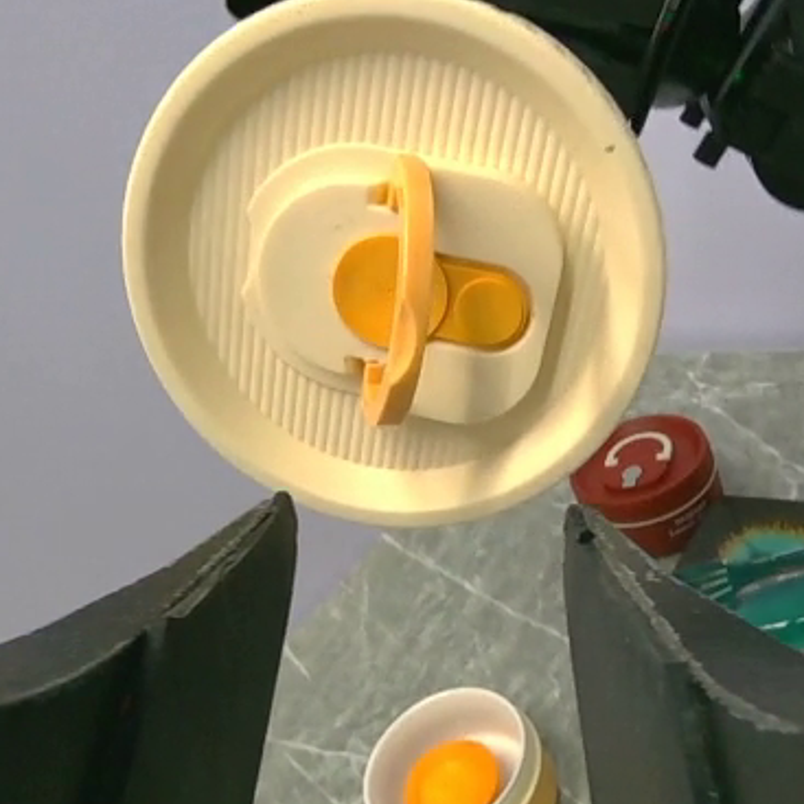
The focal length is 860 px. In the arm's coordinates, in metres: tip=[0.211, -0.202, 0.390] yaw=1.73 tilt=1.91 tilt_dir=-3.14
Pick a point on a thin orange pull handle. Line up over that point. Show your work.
Thin orange pull handle: at (388, 382)
Spot straight below the gripper: below the image
Gap right in the image ≈ -0.002 m
Gap up in the image ≈ 0.027 m
Image right, in the arm's axes = (cos(yaw), sin(yaw)) = (cos(1.73), sin(1.73)) = (-0.159, 0.987)
Image up, in the arm's axes = (-sin(yaw), cos(yaw)) = (-0.987, -0.159)
Move = gap right × image right + gap up × image up = -0.002 × (-0.159, 0.987) + 0.027 × (-0.987, -0.159) = (-0.026, -0.006) m
New position = tip + move = (0.211, -0.202) + (-0.026, -0.006) = (0.185, -0.208) m
Length of the move = √((-0.026)² + (-0.006)²) = 0.027 m
Lined up before the move (within 0.02 m)? 0.027 ≥ 0.02, so no
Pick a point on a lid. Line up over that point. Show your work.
Lid: at (456, 99)
Spot straight below the gripper: below the image
Gap right in the image ≈ 0.029 m
Gap up in the image ≈ 0.052 m
Image right, in the arm's axes = (cos(yaw), sin(yaw)) = (cos(1.73), sin(1.73)) = (-0.159, 0.987)
Image up, in the arm's axes = (-sin(yaw), cos(yaw)) = (-0.987, -0.159)
Move = gap right × image right + gap up × image up = 0.029 × (-0.159, 0.987) + 0.052 × (-0.987, -0.159) = (-0.056, 0.020) m
New position = tip + move = (0.211, -0.202) + (-0.056, 0.020) = (0.155, -0.182) m
Length of the move = √((-0.056)² + 0.020²) = 0.059 m
Lined up before the move (within 0.02 m)? 0.059 ≥ 0.02, so no
